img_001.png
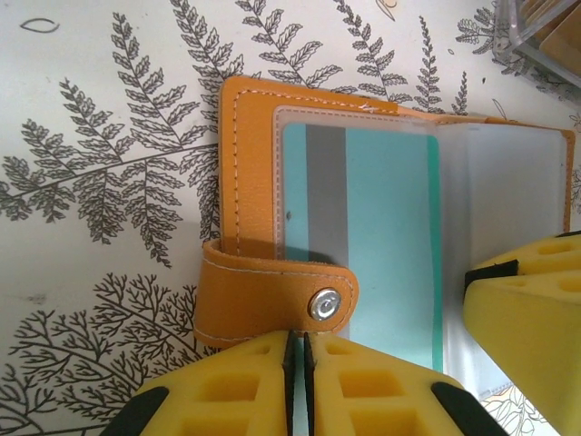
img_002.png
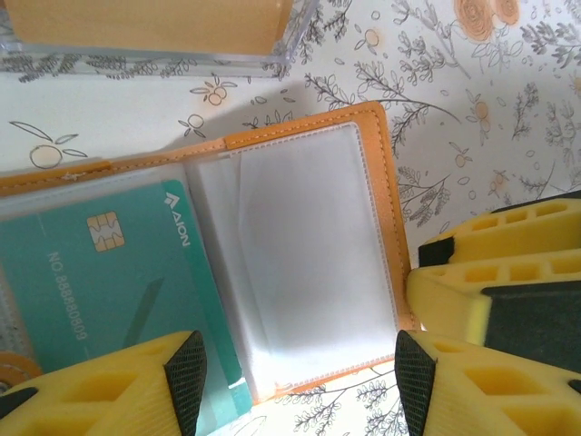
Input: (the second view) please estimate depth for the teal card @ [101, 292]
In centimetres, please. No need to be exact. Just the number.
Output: 11
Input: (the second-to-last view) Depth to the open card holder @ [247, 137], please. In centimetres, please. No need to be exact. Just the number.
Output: 9
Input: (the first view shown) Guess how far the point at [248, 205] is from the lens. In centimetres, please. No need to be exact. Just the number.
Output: 9
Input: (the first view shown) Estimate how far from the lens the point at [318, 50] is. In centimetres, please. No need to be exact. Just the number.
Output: 11
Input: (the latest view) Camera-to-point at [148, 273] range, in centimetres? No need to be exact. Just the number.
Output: 11
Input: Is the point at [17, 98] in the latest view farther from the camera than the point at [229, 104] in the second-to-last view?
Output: Yes
